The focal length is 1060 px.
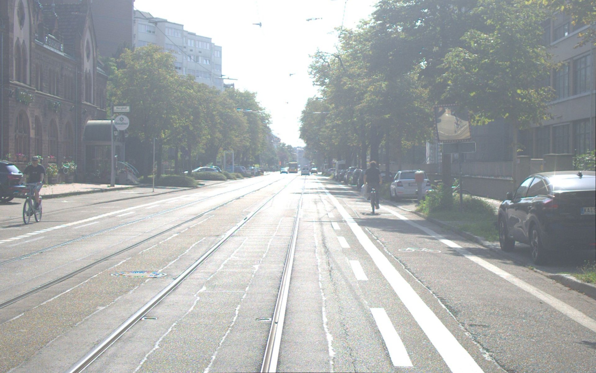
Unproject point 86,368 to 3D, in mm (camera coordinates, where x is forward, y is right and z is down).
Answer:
(7933, -1566, 1377)

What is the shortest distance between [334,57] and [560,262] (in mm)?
55036

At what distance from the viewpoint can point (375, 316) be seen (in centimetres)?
1072

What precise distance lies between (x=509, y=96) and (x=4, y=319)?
1584 cm

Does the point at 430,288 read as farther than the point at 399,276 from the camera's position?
No

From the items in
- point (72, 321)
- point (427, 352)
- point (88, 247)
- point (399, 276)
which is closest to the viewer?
point (427, 352)

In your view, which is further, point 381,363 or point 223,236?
point 223,236

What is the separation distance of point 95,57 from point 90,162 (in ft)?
23.6

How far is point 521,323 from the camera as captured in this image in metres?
10.9

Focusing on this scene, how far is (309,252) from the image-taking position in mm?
18656

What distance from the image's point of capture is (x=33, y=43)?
5628 cm

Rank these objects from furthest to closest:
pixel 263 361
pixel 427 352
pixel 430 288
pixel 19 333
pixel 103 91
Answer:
pixel 103 91
pixel 430 288
pixel 19 333
pixel 427 352
pixel 263 361

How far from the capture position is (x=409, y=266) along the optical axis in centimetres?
1655

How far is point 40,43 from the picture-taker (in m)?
57.6

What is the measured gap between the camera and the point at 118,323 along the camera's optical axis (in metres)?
10.2

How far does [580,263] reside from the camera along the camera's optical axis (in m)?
17.9

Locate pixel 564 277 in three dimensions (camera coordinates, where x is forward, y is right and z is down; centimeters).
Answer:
(1562, 395, 138)

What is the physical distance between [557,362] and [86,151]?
209 ft

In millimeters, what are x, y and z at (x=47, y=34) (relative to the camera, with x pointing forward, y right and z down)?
(58283, -13647, -8076)

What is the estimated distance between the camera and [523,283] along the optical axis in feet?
48.6

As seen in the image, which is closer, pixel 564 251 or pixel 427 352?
pixel 427 352

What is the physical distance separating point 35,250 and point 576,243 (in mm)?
9356

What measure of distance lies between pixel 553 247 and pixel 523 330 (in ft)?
24.7
